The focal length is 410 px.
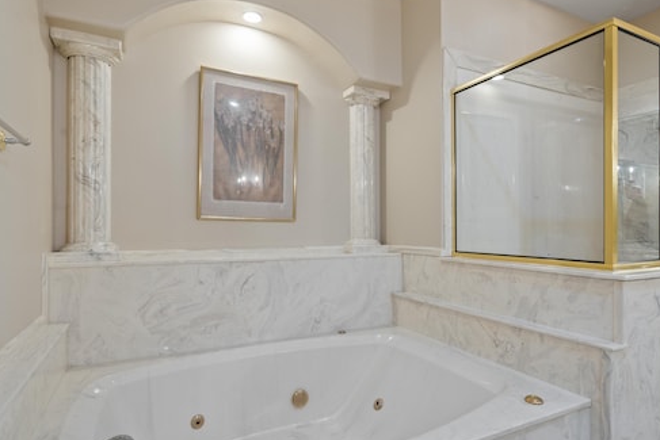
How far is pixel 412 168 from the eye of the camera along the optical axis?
8.35ft

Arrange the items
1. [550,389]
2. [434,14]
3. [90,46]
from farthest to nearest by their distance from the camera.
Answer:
[434,14]
[90,46]
[550,389]

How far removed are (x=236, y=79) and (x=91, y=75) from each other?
75 centimetres

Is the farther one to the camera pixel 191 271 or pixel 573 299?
pixel 191 271

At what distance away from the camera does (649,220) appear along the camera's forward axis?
5.42ft

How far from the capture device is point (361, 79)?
257 centimetres

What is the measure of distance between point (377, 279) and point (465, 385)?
937 millimetres

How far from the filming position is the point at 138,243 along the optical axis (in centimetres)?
224

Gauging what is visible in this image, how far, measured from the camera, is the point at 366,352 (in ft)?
7.27

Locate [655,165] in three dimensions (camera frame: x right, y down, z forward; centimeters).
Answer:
(137, -23, 166)

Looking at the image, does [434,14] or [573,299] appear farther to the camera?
[434,14]

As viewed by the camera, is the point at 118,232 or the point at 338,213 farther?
the point at 338,213

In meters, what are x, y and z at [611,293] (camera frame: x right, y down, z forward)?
(1.05, 0.27, 1.46)

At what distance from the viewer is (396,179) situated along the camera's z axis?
8.79 ft

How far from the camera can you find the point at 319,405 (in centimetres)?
207

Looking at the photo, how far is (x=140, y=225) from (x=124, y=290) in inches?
16.9

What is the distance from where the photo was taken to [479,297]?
203cm

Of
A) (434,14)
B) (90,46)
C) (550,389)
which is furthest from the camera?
(434,14)

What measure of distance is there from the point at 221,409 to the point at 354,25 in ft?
7.44

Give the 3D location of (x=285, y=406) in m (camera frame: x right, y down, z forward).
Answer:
(-0.22, 0.92, 2.00)

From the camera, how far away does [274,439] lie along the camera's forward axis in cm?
190

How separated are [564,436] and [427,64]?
2.02 metres

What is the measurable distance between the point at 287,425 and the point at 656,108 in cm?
218
